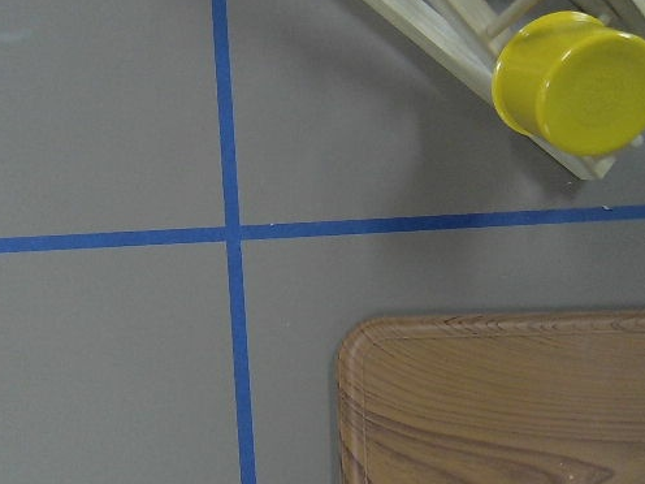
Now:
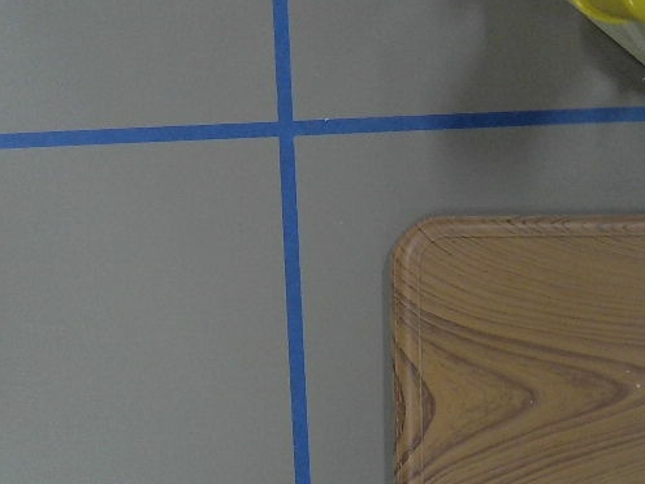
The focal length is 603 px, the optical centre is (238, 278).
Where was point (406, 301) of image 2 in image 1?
[351, 401]
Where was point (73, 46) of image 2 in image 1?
[22, 153]
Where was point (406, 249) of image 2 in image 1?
[350, 351]
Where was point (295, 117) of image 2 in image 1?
[242, 222]
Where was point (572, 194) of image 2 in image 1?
[506, 292]
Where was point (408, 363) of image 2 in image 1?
[354, 462]
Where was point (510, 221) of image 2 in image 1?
[448, 322]
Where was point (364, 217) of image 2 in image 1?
[310, 318]
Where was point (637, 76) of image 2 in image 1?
[563, 179]
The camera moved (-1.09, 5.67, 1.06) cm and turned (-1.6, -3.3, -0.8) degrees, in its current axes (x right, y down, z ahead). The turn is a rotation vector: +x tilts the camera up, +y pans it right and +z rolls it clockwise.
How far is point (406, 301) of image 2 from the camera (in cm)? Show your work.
Same point in image 1: (351, 401)
Lens distortion: small
With the camera's turn undone = (351, 401) rotated by (1.6, 3.3, 0.8) degrees = (385, 387)
Disparity in y = 387 - 301 = 86 px
Pixels from centre = 387 - 278 = 109 px
Depth = (focal length * move down - pixels from centre * move ahead) / disparity = (603 * 5.67 - 109 * 1.06) / 86 = (3419.01 - 115.54) / 86 = 3303.47 / 86 = 38.4 cm
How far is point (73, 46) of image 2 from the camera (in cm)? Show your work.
Same point in image 1: (22, 153)
Lens distortion: small
With the camera's turn undone = (22, 153) rotated by (1.6, 3.3, 0.8) degrees = (61, 135)
Disparity in y = 135 - 46 = 89 px
Pixels from centre = 135 - 278 = -143 px
Depth = (focal length * move down - pixels from centre * move ahead) / disparity = (603 * 5.67 - (-143) * 1.06) / 89 = (3419.01 - (-151.58)) / 89 = 3570.59 / 89 = 40.1 cm
